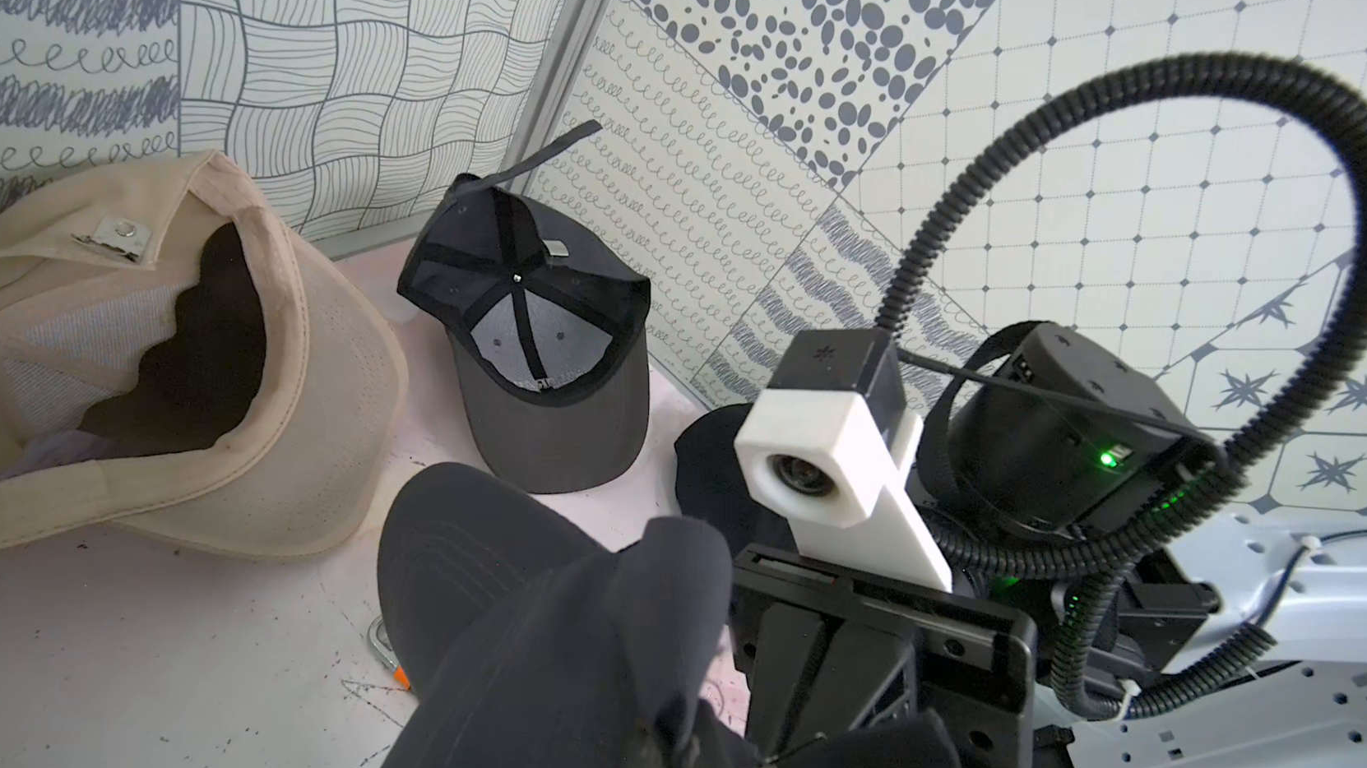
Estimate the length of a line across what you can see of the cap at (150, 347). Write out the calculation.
Physical span ≈ 17.5 cm
Edge pixels: (149, 160), (151, 534)
Apparent span = √((151 - 149)² + (534 - 160)²) = 374 px
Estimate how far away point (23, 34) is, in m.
0.267
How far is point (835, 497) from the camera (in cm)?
15.2
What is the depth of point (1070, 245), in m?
0.538
